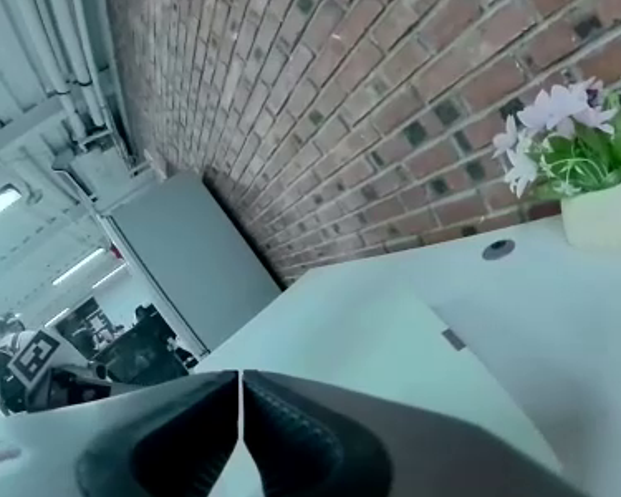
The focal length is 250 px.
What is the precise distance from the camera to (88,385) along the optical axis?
0.497 feet

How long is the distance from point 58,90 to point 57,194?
75.56 inches

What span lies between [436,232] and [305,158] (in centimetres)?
40.8

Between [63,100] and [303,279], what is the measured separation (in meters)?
1.909

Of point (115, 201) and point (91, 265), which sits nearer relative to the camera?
point (115, 201)

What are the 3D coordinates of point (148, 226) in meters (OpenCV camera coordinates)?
(-0.758, -0.108, 1.015)

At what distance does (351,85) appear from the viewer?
19.64 inches

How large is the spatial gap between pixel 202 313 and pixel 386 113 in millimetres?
1063

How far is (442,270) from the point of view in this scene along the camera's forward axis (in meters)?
0.481

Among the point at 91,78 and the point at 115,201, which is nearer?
the point at 91,78

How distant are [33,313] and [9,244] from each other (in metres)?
1.265

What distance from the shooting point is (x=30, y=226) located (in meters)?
1.962

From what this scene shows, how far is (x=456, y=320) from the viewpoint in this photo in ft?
1.151

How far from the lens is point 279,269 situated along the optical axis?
1.356 metres

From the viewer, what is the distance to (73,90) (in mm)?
1036

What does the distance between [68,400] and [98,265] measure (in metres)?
4.121

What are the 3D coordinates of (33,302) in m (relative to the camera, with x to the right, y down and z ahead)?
(-4.146, 0.893, 2.313)

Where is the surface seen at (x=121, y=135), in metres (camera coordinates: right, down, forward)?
(-1.831, -1.181, 1.910)

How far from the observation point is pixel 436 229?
590 millimetres

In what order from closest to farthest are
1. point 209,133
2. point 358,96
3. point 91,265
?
point 358,96 < point 209,133 < point 91,265

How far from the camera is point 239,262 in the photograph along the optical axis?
4.050 ft

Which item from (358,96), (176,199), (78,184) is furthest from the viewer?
(78,184)

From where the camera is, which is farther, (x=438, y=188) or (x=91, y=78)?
(x=91, y=78)
